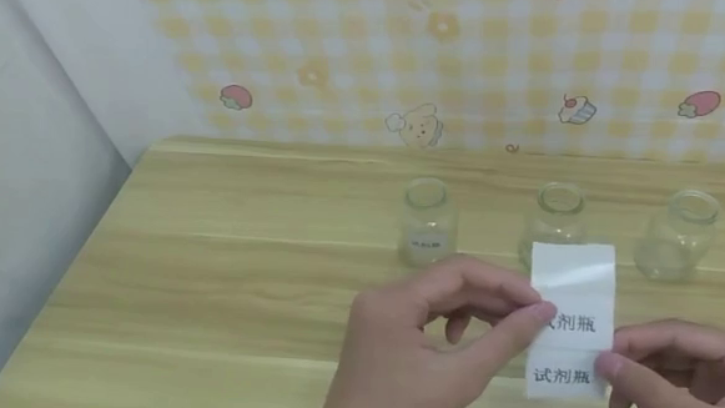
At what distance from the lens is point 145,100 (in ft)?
2.287

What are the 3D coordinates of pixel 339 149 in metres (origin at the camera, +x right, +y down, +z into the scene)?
(-0.027, -0.073, 0.714)

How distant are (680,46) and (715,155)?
164mm

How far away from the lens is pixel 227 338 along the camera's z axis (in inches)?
21.88

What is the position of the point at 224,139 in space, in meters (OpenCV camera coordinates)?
(-0.167, -0.087, 0.740)

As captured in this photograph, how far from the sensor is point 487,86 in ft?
1.986

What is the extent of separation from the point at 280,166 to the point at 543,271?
472 mm

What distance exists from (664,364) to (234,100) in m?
0.554

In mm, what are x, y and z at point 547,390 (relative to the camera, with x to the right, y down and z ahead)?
(95, 106, 288)

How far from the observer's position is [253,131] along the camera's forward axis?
28.61 inches

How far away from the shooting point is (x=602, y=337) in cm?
27.7

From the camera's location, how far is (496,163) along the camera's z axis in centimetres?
67.6

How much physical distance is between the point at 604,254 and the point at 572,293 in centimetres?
2.8

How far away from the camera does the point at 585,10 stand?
0.522 meters

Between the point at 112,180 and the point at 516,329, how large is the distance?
1.987 ft

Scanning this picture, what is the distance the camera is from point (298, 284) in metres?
0.589

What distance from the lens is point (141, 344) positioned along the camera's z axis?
1.839ft
